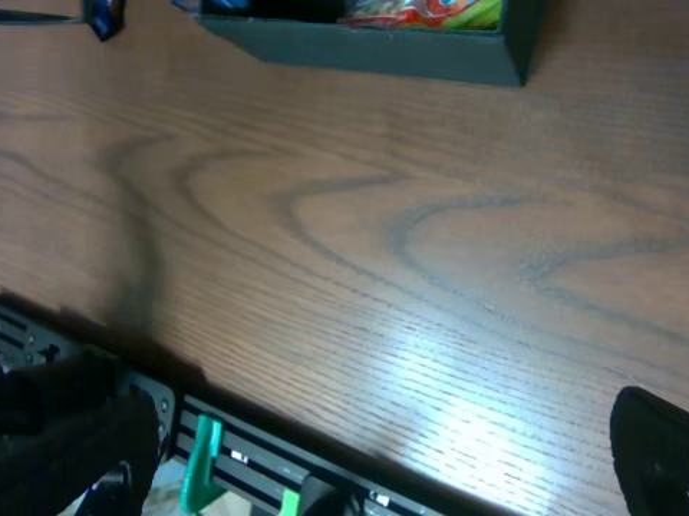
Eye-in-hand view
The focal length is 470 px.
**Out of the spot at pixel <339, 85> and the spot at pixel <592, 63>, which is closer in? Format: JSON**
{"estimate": "spot at pixel <592, 63>"}

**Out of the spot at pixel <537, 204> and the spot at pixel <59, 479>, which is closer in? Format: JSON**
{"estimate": "spot at pixel <59, 479>"}

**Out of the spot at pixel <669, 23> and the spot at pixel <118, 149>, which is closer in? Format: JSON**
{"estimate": "spot at pixel <669, 23>"}

